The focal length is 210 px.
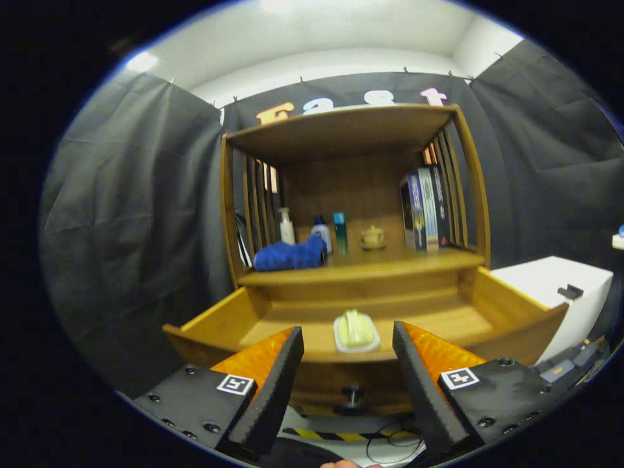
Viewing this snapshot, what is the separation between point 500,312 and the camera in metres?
0.239

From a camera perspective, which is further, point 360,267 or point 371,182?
point 371,182

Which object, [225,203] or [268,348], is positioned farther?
[225,203]

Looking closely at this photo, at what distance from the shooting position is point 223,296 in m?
1.201

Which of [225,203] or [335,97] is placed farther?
[335,97]

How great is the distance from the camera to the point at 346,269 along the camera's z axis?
468 millimetres

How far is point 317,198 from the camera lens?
32.01 inches

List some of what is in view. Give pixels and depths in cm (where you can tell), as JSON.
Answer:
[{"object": "white box", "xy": [557, 281]}, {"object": "white pump bottle", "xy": [285, 227], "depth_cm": 75.6}, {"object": "cable", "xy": [368, 444]}, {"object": "small tan pot", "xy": [372, 238], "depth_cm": 68.6}, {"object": "wooden drawer", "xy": [510, 312], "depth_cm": 20.9}, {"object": "blue cloth", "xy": [290, 254], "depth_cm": 52.7}]

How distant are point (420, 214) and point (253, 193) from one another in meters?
0.503

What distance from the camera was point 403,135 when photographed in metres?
0.530

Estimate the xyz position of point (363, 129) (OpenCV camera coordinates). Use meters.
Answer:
(0.126, -0.325, 0.494)

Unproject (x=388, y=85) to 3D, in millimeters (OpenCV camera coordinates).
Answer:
(484, -1259, 1102)

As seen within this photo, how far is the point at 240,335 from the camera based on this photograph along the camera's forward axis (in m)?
0.400

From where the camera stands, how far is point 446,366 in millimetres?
66

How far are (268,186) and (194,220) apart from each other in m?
0.676

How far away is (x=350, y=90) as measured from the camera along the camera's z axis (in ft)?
3.889

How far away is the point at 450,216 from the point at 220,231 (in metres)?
1.284

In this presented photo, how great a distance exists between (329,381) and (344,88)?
1.754 metres
